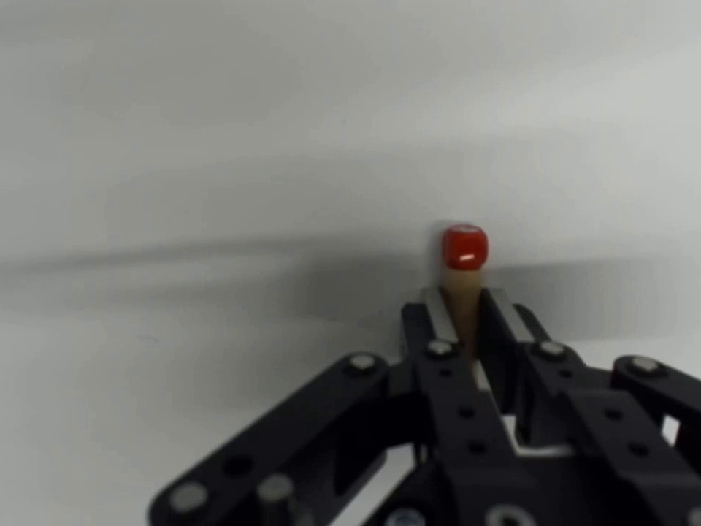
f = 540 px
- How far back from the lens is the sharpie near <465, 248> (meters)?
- Roughly 0.159 meters.
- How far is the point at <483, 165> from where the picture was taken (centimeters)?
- Roughly 16.1 centimeters.
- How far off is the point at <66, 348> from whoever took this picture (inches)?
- Roughly 7.4 inches.
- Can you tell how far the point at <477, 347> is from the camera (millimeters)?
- Roughly 167 millimeters.
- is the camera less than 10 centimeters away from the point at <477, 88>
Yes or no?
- No.
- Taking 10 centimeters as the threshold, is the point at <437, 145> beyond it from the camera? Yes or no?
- Yes.
